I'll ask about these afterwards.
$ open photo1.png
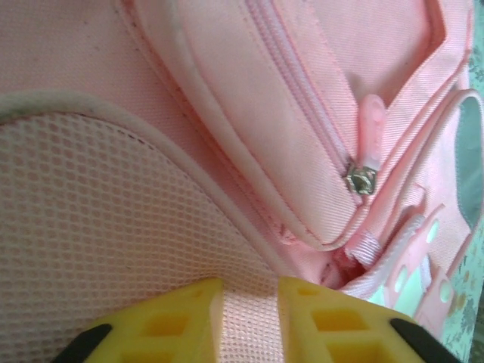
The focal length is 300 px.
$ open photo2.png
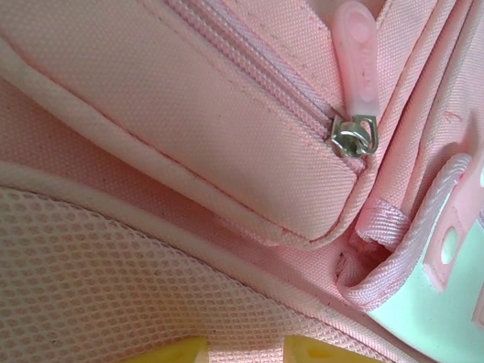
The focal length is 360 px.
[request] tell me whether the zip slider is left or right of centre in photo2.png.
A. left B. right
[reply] B.
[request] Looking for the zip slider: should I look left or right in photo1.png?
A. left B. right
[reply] B.
